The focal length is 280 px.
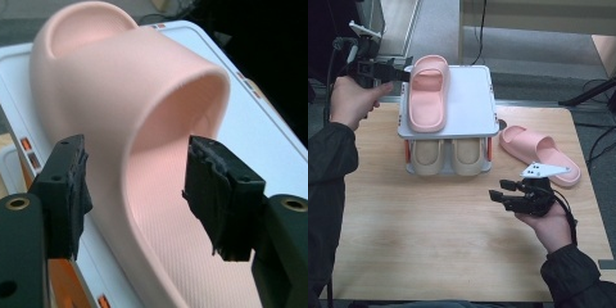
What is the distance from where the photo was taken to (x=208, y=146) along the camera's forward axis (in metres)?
0.10

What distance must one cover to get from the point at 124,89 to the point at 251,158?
152mm

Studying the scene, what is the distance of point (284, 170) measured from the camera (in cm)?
27.0

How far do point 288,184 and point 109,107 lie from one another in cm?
18.6

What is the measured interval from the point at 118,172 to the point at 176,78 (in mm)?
59

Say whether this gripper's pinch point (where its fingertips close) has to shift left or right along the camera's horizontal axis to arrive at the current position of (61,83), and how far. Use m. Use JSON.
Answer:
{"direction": "left", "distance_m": 0.051}

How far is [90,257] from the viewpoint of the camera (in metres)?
0.16

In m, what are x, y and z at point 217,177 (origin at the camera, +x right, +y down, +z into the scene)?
(0.018, 0.007, 0.087)

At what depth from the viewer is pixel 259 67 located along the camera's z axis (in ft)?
2.62

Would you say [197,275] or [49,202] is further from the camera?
[197,275]

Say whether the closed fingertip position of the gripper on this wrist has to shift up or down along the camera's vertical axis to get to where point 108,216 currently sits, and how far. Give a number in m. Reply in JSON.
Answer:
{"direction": "down", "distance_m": 0.034}

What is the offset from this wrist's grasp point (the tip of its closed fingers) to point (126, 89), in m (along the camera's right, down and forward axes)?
(-0.007, -0.038, 0.041)

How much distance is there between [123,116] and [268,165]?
16.8 cm

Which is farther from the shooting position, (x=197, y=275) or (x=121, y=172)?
(x=197, y=275)

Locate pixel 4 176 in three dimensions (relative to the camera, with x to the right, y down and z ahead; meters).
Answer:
(-0.181, 0.027, 0.313)

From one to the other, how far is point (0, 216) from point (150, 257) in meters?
0.10

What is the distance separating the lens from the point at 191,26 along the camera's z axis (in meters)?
0.33

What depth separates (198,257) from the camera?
0.629 feet

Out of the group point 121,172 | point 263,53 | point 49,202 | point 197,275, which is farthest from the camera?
point 263,53

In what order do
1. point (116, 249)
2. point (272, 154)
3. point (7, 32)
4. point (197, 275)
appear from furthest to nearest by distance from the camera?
point (7, 32) → point (272, 154) → point (197, 275) → point (116, 249)

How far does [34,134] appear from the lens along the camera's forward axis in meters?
0.18

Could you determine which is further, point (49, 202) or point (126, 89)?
point (126, 89)

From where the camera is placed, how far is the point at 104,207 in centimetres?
16.1

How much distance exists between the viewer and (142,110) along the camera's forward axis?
0.14 meters

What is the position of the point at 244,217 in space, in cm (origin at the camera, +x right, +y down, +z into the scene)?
(2.5, 1.8, 8.2)

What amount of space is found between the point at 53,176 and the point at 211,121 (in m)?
0.15

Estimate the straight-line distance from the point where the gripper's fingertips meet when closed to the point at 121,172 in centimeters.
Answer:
3.2
